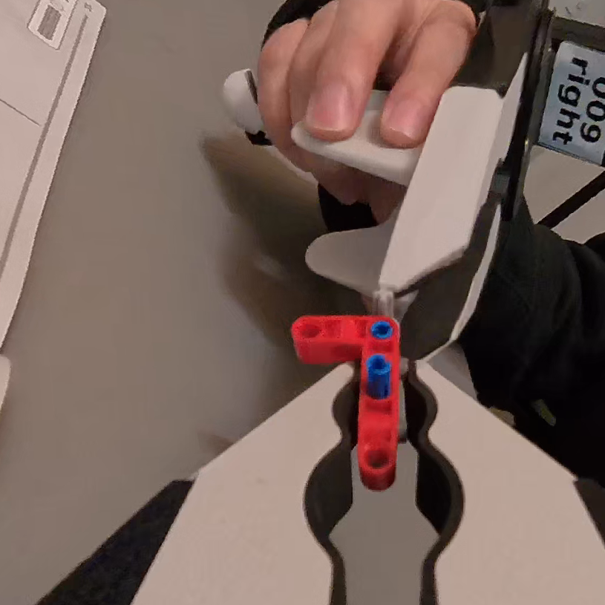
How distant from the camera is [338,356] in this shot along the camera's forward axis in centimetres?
13.4

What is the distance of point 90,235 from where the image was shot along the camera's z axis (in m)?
0.204

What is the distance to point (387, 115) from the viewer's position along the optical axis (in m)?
0.176

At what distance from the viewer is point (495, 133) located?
16.3 centimetres

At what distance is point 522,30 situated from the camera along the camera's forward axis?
0.179m

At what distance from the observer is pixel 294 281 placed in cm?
27.5

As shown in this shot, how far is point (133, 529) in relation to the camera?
86mm

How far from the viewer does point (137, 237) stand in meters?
0.220

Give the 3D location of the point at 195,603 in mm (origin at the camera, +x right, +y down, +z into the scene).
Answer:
(-13, 39, 72)

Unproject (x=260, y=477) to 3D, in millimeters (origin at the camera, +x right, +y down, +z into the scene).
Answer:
(-7, 29, 95)

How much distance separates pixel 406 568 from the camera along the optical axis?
207 millimetres
